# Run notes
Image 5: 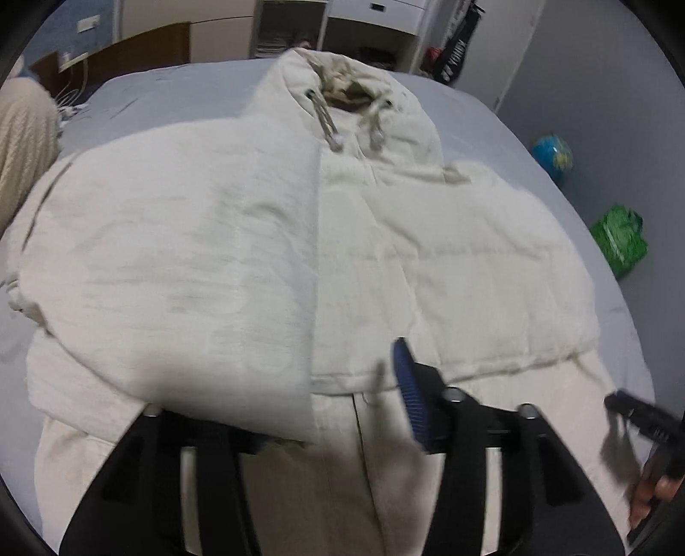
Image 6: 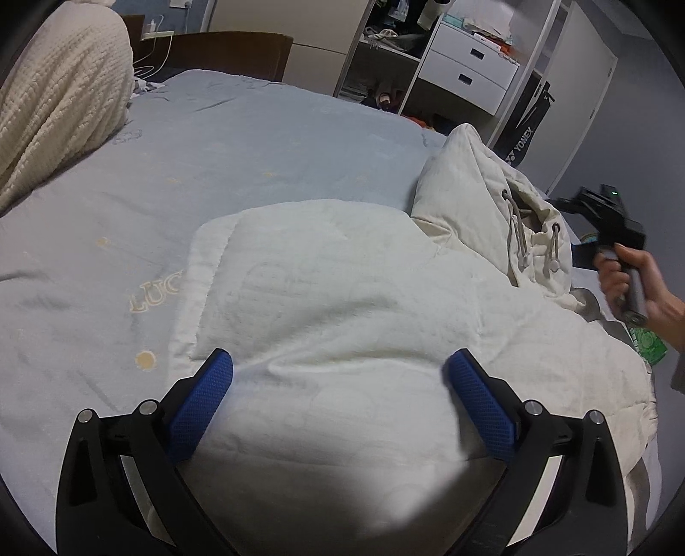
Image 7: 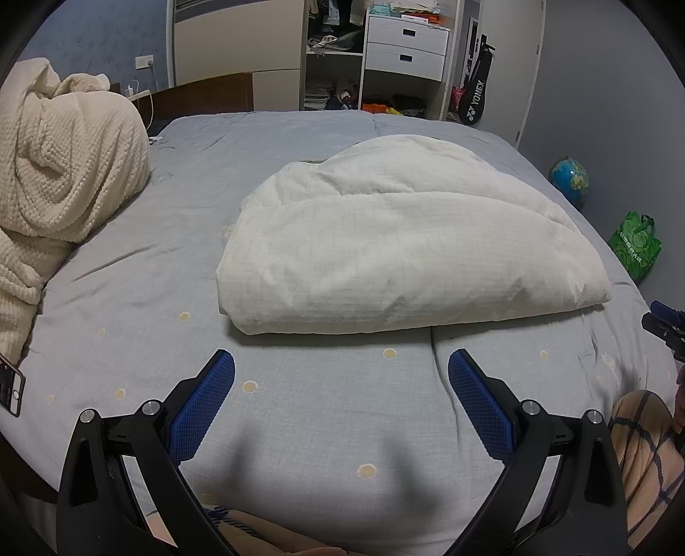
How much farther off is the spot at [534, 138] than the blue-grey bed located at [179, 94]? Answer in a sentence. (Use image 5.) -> Seen from the camera, the spot at [534, 138] lies further off than the blue-grey bed located at [179, 94] by about 95.8 centimetres.
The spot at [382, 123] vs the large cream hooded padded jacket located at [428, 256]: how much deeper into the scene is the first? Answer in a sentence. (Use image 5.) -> With the large cream hooded padded jacket located at [428, 256] set to zero depth, the spot at [382, 123] sits at 5.0 centimetres.
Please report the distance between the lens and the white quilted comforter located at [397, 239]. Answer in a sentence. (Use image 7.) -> Relative to the camera, the white quilted comforter located at [397, 239] sits at a depth of 21.2 centimetres.
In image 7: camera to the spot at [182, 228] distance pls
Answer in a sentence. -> The camera's distance to the spot at [182, 228] comes out to 35.5 centimetres.
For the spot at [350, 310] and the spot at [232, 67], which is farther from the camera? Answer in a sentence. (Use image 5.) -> When the spot at [350, 310] and the spot at [232, 67] are compared by camera distance, the farther is the spot at [232, 67].
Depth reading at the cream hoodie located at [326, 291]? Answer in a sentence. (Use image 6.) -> Along the camera's viewing axis, the cream hoodie located at [326, 291] is 12.9 centimetres out.
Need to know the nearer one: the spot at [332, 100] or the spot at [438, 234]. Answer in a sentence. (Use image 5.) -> The nearer to the camera, of the spot at [332, 100] and the spot at [438, 234], is the spot at [438, 234].
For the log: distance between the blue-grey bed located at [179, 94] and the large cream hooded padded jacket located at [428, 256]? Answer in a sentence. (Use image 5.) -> Measured point to point, the blue-grey bed located at [179, 94] and the large cream hooded padded jacket located at [428, 256] are 64.9 centimetres apart.
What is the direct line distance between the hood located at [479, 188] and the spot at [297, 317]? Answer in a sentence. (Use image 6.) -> The distance separating the hood located at [479, 188] and the spot at [297, 317] is roughly 22.6 centimetres.
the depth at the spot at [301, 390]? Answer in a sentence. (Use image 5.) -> The image puts the spot at [301, 390] at a depth of 8.2 centimetres.
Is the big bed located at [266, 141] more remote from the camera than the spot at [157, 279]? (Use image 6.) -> Yes
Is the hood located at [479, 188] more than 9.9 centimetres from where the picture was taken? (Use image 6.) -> Yes
